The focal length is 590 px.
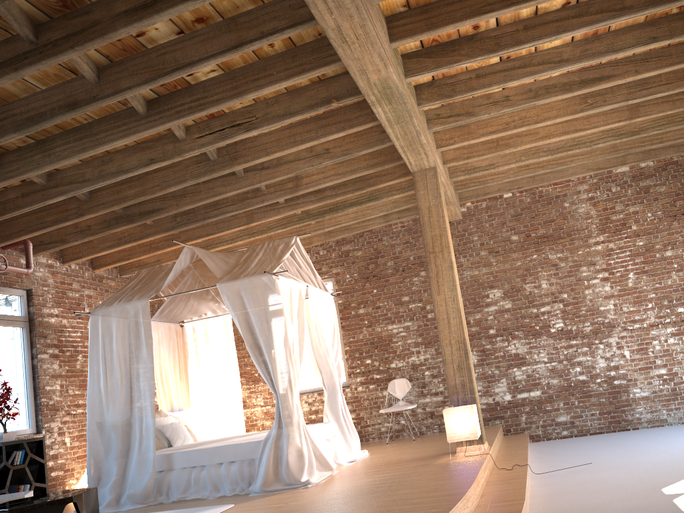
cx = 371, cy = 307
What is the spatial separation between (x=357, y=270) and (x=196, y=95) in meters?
4.81

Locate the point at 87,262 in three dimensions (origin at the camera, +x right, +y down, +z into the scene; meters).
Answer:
(-4.09, -0.65, 8.47)

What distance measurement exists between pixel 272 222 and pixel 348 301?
70.3 inches

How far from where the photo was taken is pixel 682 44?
563 centimetres

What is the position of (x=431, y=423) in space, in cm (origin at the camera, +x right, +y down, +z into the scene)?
(91, 176, 889)

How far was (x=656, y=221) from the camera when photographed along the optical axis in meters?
8.34

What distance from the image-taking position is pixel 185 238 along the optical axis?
820cm

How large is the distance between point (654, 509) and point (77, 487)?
6.75 metres

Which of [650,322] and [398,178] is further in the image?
[650,322]

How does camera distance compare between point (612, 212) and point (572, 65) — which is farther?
point (612, 212)

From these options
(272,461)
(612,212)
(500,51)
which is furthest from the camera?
(612,212)

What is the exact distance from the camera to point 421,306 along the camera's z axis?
9.09m

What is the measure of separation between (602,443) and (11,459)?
271 inches

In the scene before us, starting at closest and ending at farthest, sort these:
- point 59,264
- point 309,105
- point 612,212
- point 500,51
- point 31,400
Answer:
point 500,51 → point 309,105 → point 31,400 → point 59,264 → point 612,212

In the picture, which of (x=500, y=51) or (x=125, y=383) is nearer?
(x=500, y=51)

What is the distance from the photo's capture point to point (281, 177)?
21.7ft

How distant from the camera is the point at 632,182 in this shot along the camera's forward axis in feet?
27.8

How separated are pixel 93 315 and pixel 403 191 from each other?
4175mm

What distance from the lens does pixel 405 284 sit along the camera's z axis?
9.20 meters

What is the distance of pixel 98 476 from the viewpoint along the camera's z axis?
20.3 feet

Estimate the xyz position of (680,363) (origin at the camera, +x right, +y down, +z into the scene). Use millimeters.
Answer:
(4251, 771, 8082)

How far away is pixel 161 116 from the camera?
197 inches

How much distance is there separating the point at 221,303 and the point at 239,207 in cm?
133
